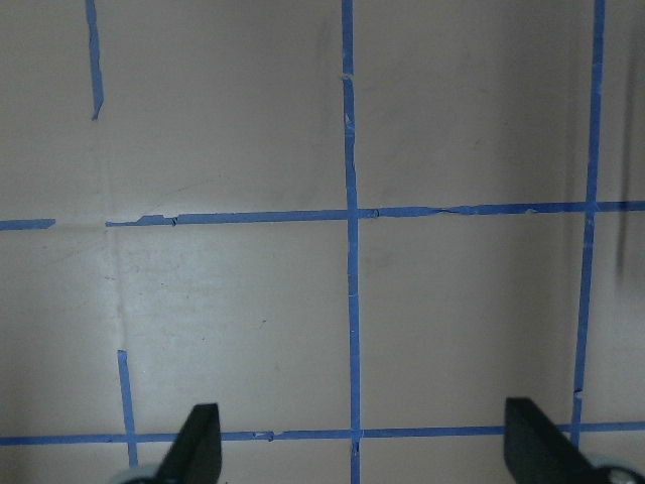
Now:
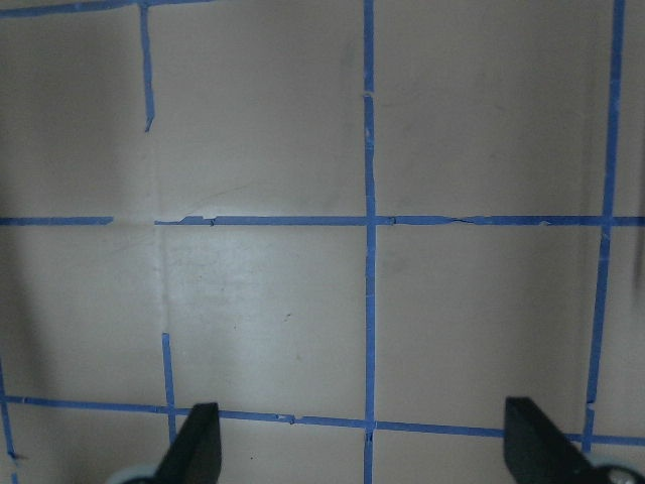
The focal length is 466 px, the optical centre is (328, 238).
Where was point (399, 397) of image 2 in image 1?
[387, 402]
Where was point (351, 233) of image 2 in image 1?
[331, 228]
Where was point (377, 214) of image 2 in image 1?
[358, 207]
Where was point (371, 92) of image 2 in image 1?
[350, 74]
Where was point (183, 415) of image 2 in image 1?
[146, 442]
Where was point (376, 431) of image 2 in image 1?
[363, 440]
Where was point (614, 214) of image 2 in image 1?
[597, 199]
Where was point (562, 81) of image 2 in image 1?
[545, 64]
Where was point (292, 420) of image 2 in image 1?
[271, 437]
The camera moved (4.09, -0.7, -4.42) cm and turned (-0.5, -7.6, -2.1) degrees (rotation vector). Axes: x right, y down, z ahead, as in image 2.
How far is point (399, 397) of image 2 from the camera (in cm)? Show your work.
Match in image 1: (387, 402)
Lens distortion: small
Corrected for the turn = (387, 402) rotated by (0.5, 7.6, 2.1) degrees = (445, 405)
Parallax in x = 445 − 399 = 46 px
Pixels from centre = 445 − 328 = 117 px
Depth = (focal length × move right − pixels from centre × move ahead) / parallax = (466 × 4.09 − 117 × (-4.42)) / 46 = (1905.94 − (-517.14)) / 46 = 2423.08 / 46 = 52.7 cm
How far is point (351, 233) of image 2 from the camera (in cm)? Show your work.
Match in image 1: (331, 228)
Lens distortion: small
Corrected for the turn = (331, 228) rotated by (0.5, 7.6, 2.1) degrees = (394, 225)
Parallax in x = 394 − 351 = 43 px
Pixels from centre = 394 − 328 = 66 px
Depth = (focal length × move right − pixels from centre × move ahead) / parallax = (466 × 4.09 − 66 × (-4.42)) / 43 = (1905.94 − (-291.72)) / 43 = 2197.66 / 43 = 51.1 cm
